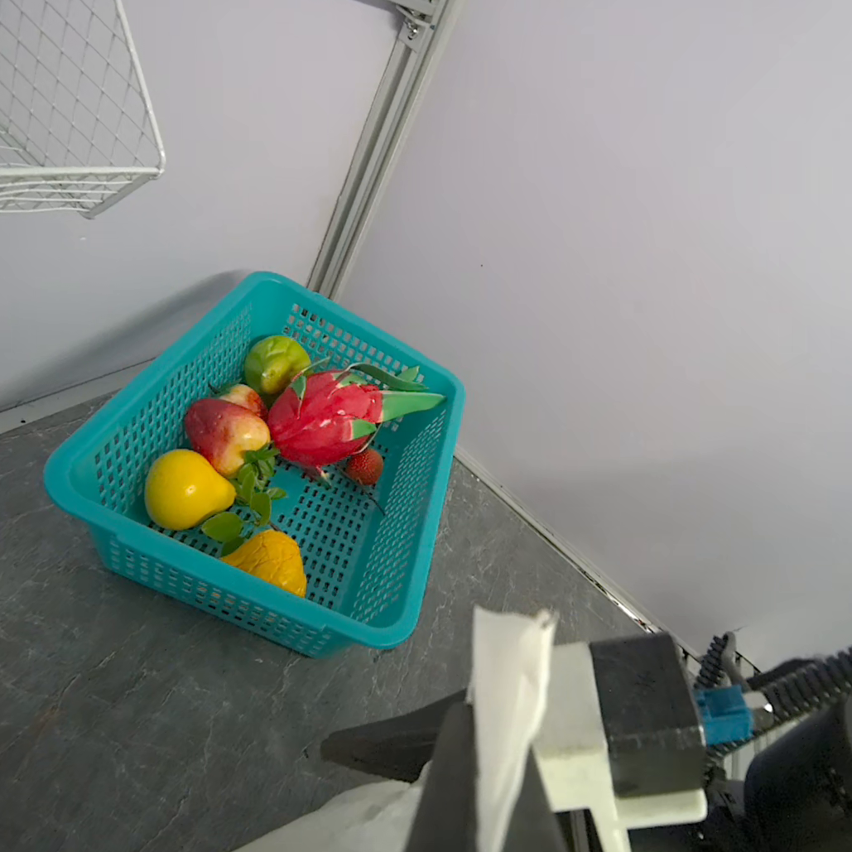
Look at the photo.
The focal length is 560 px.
Q1. How far should the green fruit located at (x=276, y=358) move left/right, up/down and forward/back, in the camera's frame, to reach where the small red fruit located at (x=364, y=469) is? Give it in centimetres. Roughly is fine.
A1. right by 9, down by 11, forward by 1

Q2. In the picture, does the path from the teal lattice basket located at (x=364, y=544) to the green fruit located at (x=276, y=358) go down or up?
A2. up

Q3. Is the gripper opening of 10 centimetres too narrow to fit around the teal lattice basket located at (x=364, y=544)? True or false?
A3. True.

